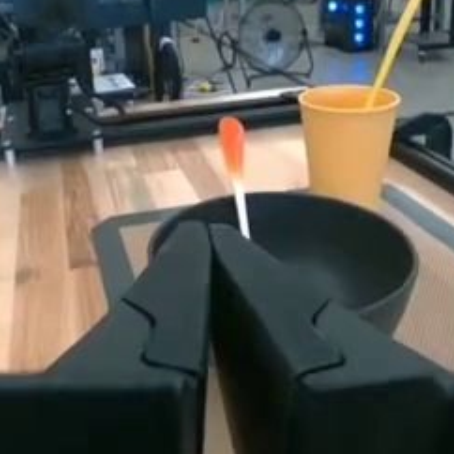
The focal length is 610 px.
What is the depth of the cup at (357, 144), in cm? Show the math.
Actual size ~ 6.8 cm
Opposite edges: (305, 135), (388, 150)
Size in pixels = sqrt((388 - 305)**2 + (150 - 135)**2) = 84 px
Distance from the camera = focal length * actual size / size in pixels = 610 * 6.8 / 84 = 49.4 cm
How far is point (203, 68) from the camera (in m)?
4.360
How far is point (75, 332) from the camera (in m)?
0.408
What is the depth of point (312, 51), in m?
5.024
